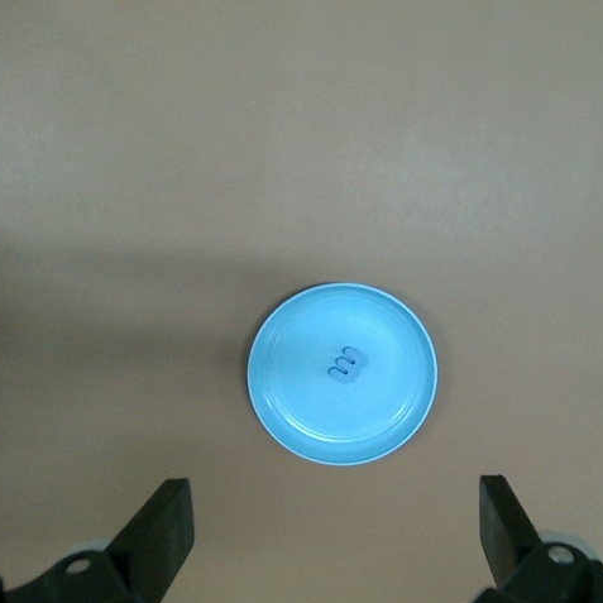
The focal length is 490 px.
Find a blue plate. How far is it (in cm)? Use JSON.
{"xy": [343, 360], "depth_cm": 52.2}
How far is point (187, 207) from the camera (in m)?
0.49
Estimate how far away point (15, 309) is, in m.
0.50
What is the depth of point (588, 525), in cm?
58.1
